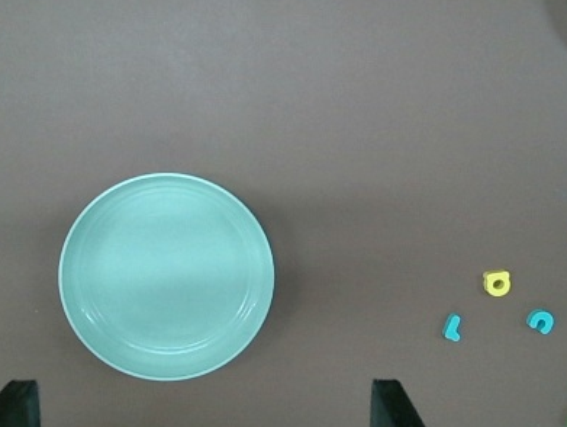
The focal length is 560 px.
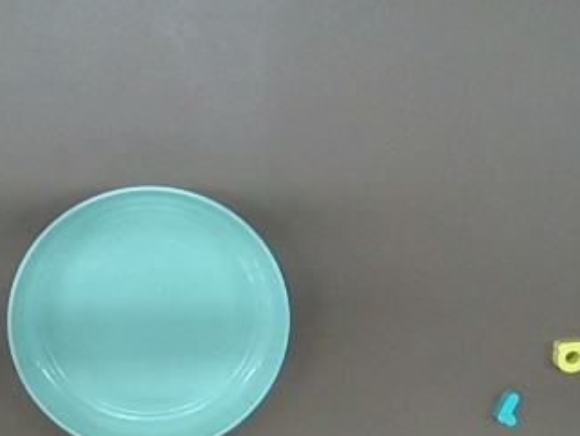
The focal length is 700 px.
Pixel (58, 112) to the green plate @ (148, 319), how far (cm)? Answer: I'd say 16.2 centimetres.
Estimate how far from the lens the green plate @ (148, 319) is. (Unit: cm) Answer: That's 50.3 centimetres.
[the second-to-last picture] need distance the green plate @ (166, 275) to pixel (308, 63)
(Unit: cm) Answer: Roughly 24.3 centimetres in a straight line.
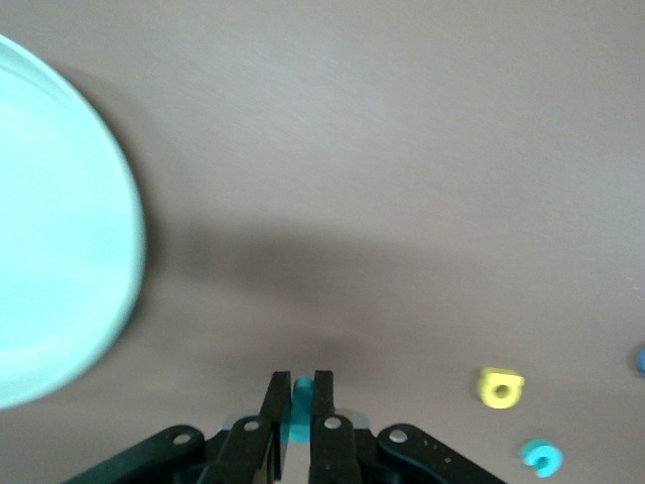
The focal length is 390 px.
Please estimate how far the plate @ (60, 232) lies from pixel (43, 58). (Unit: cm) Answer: They're about 9.1 centimetres apart.
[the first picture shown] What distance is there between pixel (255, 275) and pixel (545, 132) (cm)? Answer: I get 32.2 centimetres.
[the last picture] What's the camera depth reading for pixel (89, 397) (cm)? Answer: Looks like 23.7 centimetres.
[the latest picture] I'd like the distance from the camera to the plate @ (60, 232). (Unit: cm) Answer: That's 21.3 centimetres.
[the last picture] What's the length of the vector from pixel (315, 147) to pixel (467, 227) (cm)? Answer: Estimated: 10.3 centimetres.
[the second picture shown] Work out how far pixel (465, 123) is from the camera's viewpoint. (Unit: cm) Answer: 53.2 centimetres or so.
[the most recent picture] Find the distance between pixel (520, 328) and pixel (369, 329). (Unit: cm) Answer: Estimated: 10.1 centimetres.
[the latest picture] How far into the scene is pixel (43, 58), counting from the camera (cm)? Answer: Looks like 20.2 centimetres.
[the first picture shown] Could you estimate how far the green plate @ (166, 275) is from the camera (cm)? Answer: Estimated at 53.8 centimetres.
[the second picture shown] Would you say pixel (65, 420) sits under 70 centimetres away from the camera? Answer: yes
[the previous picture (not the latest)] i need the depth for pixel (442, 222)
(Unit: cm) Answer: Roughly 54.1 centimetres from the viewpoint.
